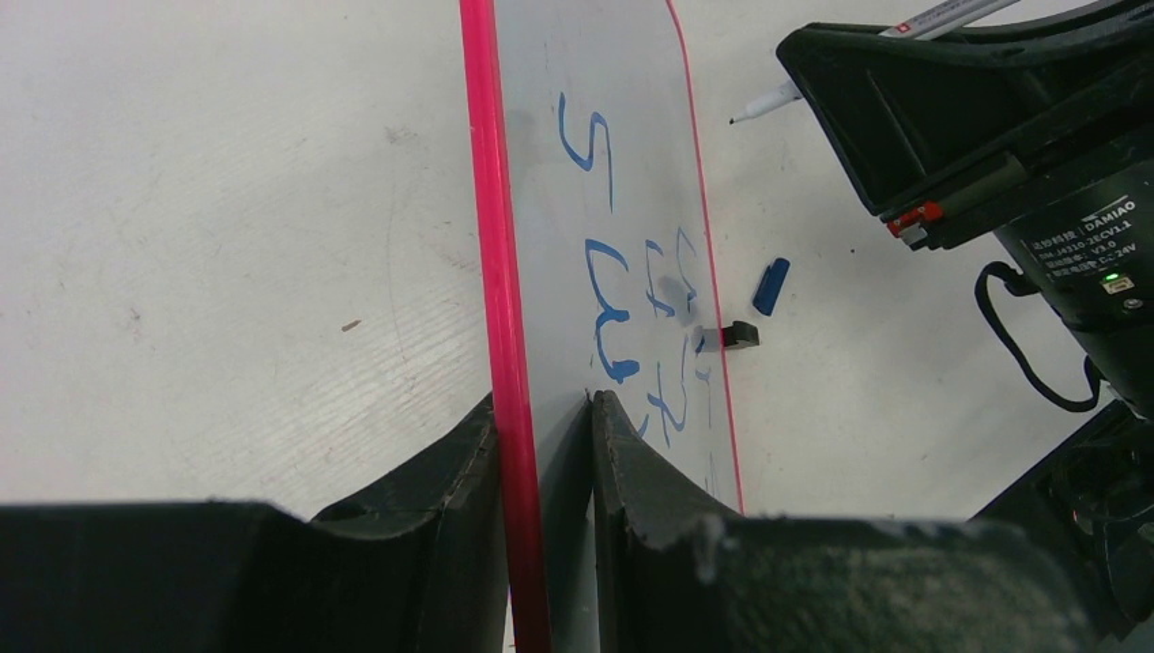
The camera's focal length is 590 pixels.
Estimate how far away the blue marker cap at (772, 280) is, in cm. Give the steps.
Real span ≈ 4.2 cm
Edges: (759, 312), (781, 259)
Apparent span = √((781 − 759)² + (312 − 259)²) = 57 px
Distance from the camera = focal length × real span / apparent span = 590 × 4.2 / 57 = 43.5 cm
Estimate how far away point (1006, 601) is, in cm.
3.2
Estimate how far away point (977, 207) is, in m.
0.210
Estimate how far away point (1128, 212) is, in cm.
19.3
